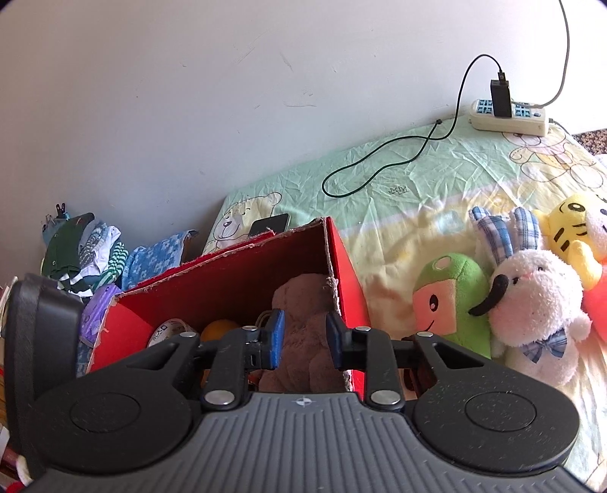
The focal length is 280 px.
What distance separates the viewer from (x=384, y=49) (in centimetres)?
43.4

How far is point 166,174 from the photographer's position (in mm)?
639

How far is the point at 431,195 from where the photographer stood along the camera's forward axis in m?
0.387

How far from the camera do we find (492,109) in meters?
0.416

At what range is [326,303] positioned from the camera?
221 millimetres

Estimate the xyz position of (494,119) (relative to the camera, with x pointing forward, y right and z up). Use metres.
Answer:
(0.404, 0.355, 0.236)

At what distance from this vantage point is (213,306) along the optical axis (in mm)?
308

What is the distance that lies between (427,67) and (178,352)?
61.0cm

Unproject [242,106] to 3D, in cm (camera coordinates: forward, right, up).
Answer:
(52.8, -13.0, 28.9)

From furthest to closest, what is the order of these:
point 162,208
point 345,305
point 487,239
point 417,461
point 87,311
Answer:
point 162,208
point 87,311
point 487,239
point 345,305
point 417,461

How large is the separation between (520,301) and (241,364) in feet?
0.595

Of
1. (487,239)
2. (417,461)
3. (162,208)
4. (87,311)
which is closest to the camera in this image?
(417,461)

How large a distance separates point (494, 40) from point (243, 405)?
2.293 ft

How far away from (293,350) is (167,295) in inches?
6.98

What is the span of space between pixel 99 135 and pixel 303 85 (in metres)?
0.528

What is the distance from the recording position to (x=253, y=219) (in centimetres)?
53.8

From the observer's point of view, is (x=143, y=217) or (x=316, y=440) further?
(x=143, y=217)

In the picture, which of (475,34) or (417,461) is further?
(475,34)

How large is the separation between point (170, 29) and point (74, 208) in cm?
66.4

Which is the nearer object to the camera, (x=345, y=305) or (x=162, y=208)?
(x=345, y=305)

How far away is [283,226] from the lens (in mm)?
461

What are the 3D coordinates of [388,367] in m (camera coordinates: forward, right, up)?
(0.069, 0.023, -0.033)

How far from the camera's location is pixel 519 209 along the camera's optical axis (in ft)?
0.651
